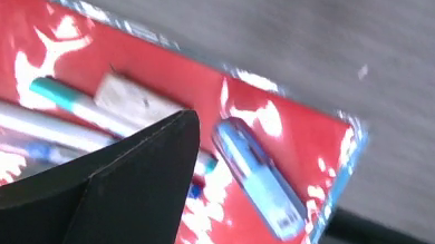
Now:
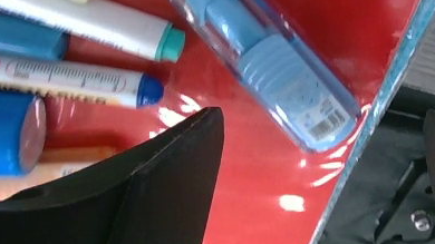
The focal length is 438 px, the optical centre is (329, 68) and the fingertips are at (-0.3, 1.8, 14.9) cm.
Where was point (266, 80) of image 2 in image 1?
[258, 192]
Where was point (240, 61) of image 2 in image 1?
[246, 181]
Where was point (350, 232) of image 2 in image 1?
out of view
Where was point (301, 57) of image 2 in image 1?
[278, 182]
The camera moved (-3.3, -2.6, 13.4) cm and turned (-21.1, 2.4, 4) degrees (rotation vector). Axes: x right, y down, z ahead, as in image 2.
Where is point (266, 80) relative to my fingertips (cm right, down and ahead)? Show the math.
Match in image 1: (258, 192)
Lens distortion: small
Corrected for the turn = (258, 192) rotated by (21.1, -2.4, -4) degrees = (245, 33)
Shift in y = 33 - 80 = -47 px
Pixels from centre = 33 - 68 = -35 px
Depth = (focal length * move down - pixels from centre * move ahead) / shift = (438 * (-2.6) - (-35) * 13.4) / (-47) = (-1138.8 - (-469)) / (-47) = -669.8 / (-47) = 14.3 cm
Right of the camera = (x - centre x) * depth / focal length = (266 - 329) * 14.3 / 438 = -2.1 cm
Down from the camera = (y - centre y) * depth / focal length = (80 - 68) * 14.3 / 438 = 0.4 cm
From the fingertips = (right, down, depth) - fingertips = (-2.1, 0.4, 14.3) - (-0.3, 1.8, 14.9) = (-1.8, -1.4, -0.6) cm
Is that point where the fingertips would close? maybe
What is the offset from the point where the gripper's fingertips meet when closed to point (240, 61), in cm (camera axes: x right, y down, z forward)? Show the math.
Match in image 1: (246, 181)
Lens distortion: small
Corrected for the turn = (246, 181) rotated by (21.1, -2.4, -4) degrees = (232, 23)
Shift in y = 23 - 61 = -38 px
Pixels from centre = 23 - 68 = -45 px
Depth = (focal length * move down - pixels from centre * move ahead) / shift = (438 * (-2.6) - (-45) * 13.4) / (-38) = (-1138.8 - (-603)) / (-38) = -535.8 / (-38) = 14.1 cm
Right of the camera = (x - centre x) * depth / focal length = (240 - 329) * 14.1 / 438 = -2.9 cm
Down from the camera = (y - centre y) * depth / focal length = (61 - 68) * 14.1 / 438 = -0.2 cm
From the fingertips = (right, down, depth) - fingertips = (-2.9, -0.2, 14.1) - (-0.3, 1.8, 14.9) = (-2.6, -2.0, -0.8) cm
Is that point where the fingertips would close? no
